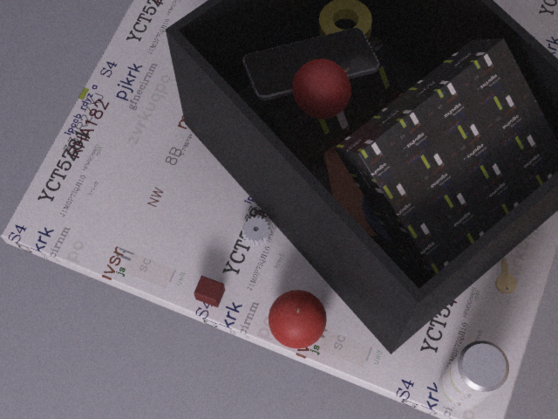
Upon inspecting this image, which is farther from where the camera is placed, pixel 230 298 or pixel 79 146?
pixel 79 146

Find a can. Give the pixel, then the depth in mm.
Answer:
(472, 375), 896 mm

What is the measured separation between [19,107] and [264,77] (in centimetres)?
125.0

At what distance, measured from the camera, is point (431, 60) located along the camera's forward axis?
1.137m

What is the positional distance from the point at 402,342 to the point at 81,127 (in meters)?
0.498

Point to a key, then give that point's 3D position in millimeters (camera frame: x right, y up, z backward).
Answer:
(506, 279), at (278, -86, -1071)

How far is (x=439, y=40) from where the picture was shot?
1.089 metres

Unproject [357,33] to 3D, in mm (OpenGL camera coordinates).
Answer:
(96, 215, -1073)

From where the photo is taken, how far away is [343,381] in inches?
73.91

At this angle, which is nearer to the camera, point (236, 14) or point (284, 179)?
point (284, 179)

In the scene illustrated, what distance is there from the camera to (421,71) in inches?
46.28

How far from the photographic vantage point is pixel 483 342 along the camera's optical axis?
911 millimetres

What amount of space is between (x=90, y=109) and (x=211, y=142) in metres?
0.183

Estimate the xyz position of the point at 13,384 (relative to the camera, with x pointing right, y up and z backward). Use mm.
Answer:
(-568, -374, -1873)

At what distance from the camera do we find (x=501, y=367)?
0.899 metres

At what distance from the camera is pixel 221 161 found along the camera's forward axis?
1118mm

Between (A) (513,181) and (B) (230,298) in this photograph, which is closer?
(A) (513,181)

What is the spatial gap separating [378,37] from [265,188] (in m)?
0.313

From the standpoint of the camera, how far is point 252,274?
3.533ft
